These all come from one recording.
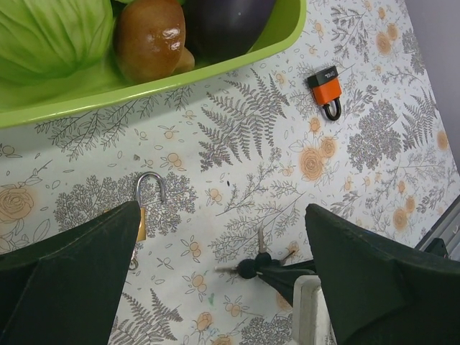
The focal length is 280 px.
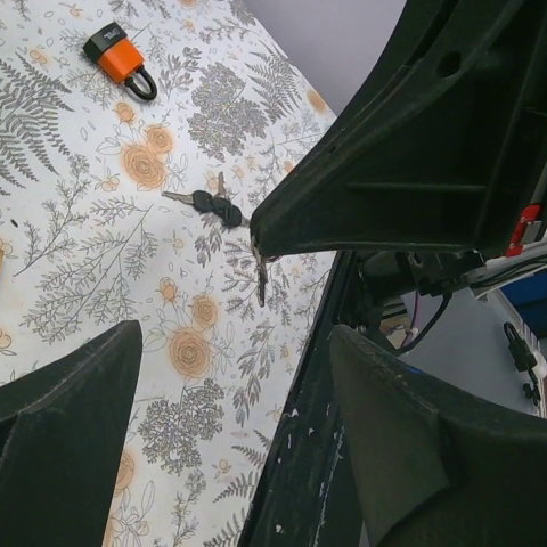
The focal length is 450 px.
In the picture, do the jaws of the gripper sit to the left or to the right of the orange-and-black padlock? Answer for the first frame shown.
left
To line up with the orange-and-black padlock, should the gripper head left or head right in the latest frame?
left
